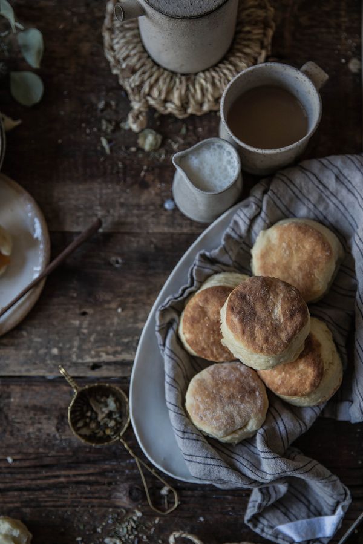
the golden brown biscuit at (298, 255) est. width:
6cm
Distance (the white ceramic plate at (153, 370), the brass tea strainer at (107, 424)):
6cm
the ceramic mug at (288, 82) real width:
7cm
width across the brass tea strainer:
5cm
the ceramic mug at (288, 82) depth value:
66cm
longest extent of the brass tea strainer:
15cm
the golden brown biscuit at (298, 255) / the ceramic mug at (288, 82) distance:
13cm
